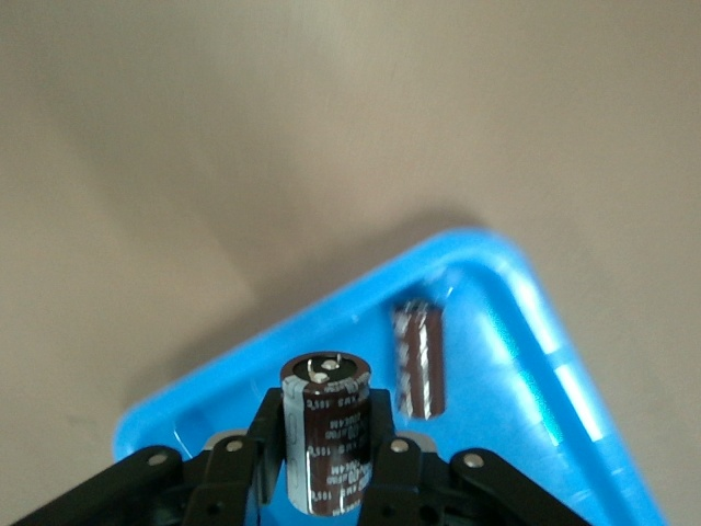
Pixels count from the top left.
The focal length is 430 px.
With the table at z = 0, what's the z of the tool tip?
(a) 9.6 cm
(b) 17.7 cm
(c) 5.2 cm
(a) 9.6 cm
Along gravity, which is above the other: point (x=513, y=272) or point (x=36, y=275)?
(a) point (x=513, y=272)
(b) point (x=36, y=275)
(a) point (x=513, y=272)
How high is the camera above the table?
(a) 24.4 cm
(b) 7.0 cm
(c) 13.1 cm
(a) 24.4 cm
